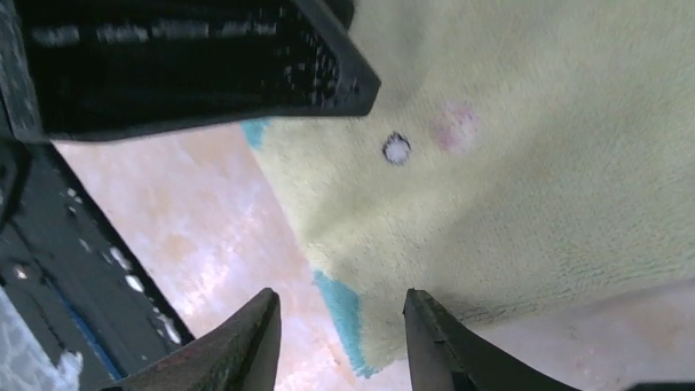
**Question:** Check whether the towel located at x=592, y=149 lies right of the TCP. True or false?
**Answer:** true

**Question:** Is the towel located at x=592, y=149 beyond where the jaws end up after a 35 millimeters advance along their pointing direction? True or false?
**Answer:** false

